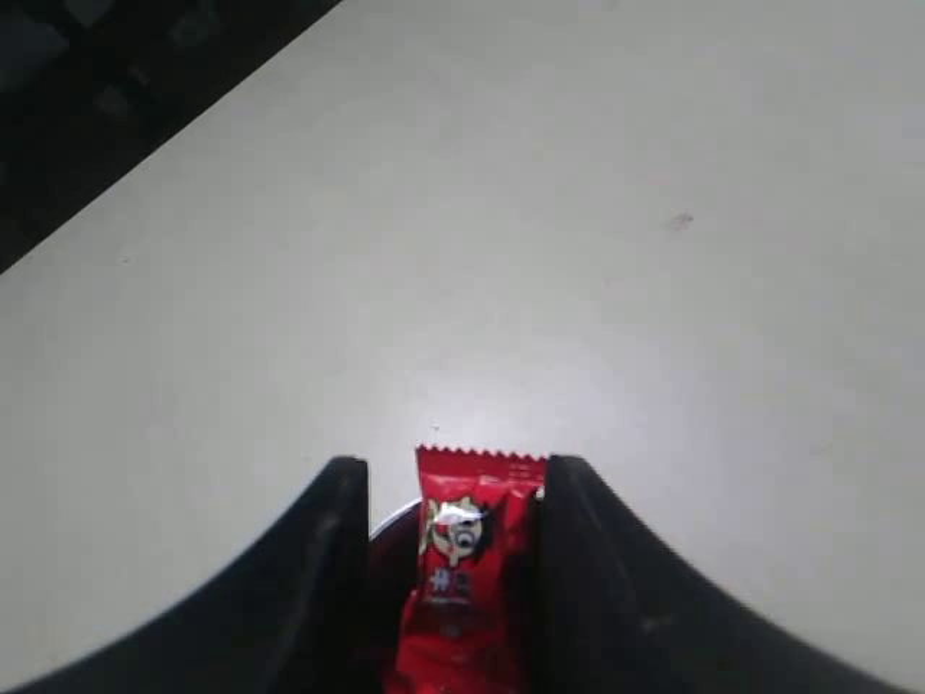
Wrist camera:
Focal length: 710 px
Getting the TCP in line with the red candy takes 0.0 inches right and 0.5 inches down.
